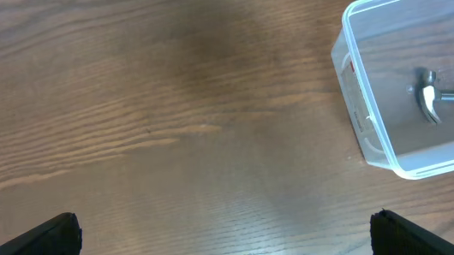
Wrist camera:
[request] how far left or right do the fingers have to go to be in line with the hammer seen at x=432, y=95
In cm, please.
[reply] 25 centimeters right
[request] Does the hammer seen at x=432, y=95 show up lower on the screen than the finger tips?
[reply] no
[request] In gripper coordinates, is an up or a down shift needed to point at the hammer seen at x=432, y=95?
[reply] down
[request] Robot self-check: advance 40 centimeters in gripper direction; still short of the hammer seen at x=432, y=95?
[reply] no
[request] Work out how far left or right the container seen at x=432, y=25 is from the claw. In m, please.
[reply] 0.27 meters right
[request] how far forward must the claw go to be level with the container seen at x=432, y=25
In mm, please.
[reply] roughly 323 millimeters
